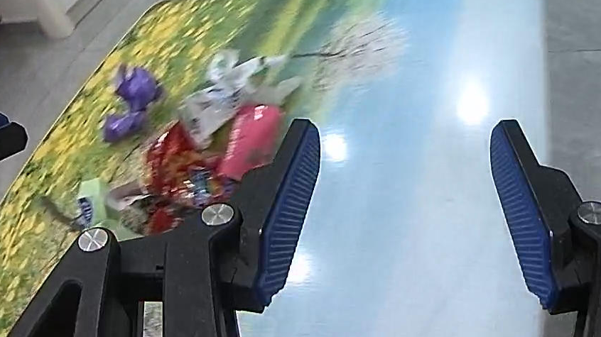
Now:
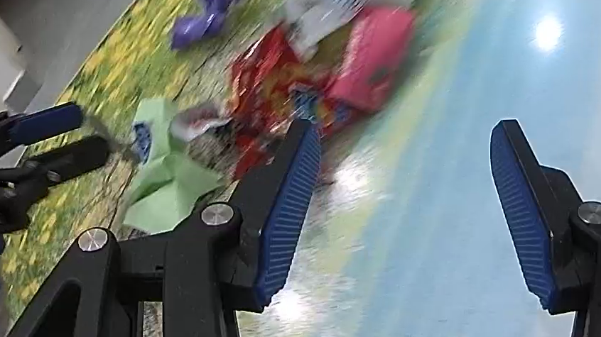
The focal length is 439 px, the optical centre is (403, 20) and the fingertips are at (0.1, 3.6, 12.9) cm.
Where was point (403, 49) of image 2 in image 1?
[274, 136]
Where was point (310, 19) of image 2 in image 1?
[205, 116]
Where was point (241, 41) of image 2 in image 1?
[157, 134]
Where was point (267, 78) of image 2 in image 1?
[172, 161]
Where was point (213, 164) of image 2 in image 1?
[141, 230]
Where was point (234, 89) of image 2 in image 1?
[148, 170]
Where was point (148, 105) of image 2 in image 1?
[88, 185]
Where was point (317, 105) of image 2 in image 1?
[209, 181]
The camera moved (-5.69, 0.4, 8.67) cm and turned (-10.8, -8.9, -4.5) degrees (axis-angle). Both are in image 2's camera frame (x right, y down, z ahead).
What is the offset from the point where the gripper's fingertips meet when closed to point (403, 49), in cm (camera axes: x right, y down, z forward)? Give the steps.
Match in image 1: (274, 136)
Lens distortion: too large to triangulate
Depth by eye ~ 28.4 cm
Right of the camera = (x - centre x) * depth / focal length = (403 - 403) * 28.4 / 439 = 0.0 cm
Down from the camera = (y - centre y) * depth / focal length = (49 - 20) * 28.4 / 439 = 1.9 cm
Offset = (right, down, depth) - fingertips = (0.0, 1.9, 28.4) - (0.1, 3.6, 12.9) = (-0.1, -1.7, 15.5) cm
Between the fingers? no
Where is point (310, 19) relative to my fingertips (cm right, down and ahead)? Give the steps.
Match in image 1: (205, 116)
Lens distortion: too large to triangulate
Depth by eye ~ 30.2 cm
Right of the camera ~ -6.6 cm
Down from the camera ~ -0.1 cm
Offset = (right, down, depth) - fingertips = (-6.6, -0.1, 30.2) - (0.1, 3.6, 12.9) = (-6.7, -3.7, 17.3) cm
Between the fingers? no
